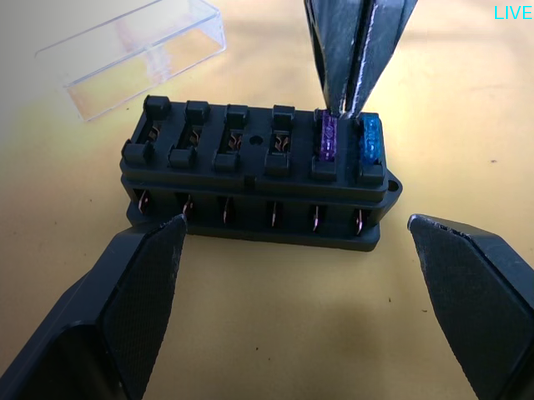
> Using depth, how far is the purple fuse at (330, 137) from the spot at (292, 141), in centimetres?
1.4cm
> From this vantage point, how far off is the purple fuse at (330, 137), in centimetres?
11.5cm
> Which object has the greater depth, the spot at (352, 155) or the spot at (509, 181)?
the spot at (509, 181)
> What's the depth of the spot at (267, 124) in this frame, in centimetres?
12.3cm
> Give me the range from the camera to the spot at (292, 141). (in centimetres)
12.0cm
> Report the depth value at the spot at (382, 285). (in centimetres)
12.1cm
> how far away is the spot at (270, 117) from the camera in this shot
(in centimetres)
12.4cm
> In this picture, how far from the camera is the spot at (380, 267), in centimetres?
12.5cm
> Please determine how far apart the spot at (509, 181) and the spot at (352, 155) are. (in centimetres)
8.5cm
